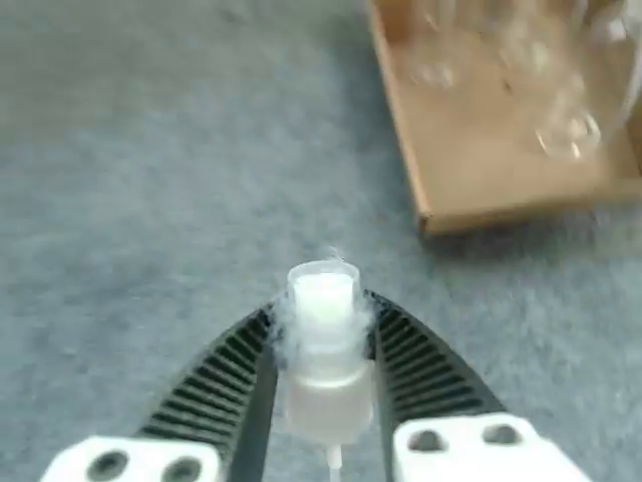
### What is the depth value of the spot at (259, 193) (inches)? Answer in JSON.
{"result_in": 12.4}

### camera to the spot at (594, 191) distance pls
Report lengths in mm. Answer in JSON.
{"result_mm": 244}

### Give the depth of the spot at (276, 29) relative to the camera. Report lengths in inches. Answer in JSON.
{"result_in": 13.6}

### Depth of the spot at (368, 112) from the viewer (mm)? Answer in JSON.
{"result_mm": 318}

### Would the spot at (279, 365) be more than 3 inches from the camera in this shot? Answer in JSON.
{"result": true}

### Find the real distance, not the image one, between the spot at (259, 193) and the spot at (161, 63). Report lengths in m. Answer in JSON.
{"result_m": 0.138}

